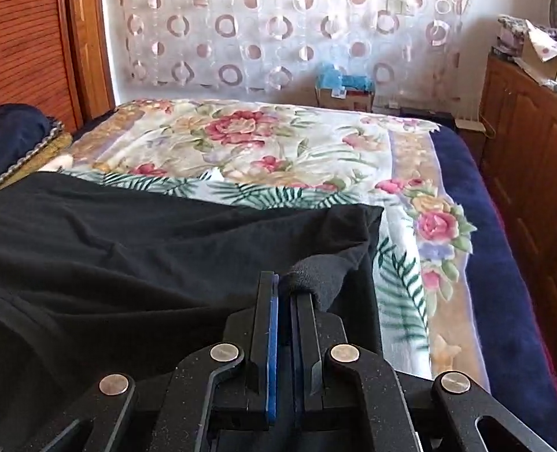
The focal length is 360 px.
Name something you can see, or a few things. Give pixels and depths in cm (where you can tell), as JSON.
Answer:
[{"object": "bedspread", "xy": [262, 145], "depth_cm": 123.2}, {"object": "black T-shirt", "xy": [123, 255]}]

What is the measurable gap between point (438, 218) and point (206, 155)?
749 mm

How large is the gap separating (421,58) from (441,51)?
0.125 meters

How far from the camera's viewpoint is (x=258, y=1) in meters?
1.771

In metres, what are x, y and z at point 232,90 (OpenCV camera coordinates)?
(-0.288, -0.832, 2.135)

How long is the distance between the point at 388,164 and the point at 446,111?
1.140 m

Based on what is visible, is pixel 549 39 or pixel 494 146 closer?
pixel 549 39

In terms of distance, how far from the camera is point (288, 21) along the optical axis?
1.824 m

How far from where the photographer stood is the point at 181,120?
4.573 ft

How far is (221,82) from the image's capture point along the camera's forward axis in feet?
6.927

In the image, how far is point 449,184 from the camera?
1060mm

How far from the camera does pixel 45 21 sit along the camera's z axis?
979 mm

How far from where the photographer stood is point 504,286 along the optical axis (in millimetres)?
704

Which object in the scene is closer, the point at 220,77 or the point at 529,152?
the point at 529,152

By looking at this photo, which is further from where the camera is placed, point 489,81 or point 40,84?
point 489,81

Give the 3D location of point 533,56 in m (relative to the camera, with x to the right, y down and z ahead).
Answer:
(1.199, -0.762, 1.260)

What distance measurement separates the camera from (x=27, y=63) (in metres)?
0.959

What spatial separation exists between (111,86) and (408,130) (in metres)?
1.859
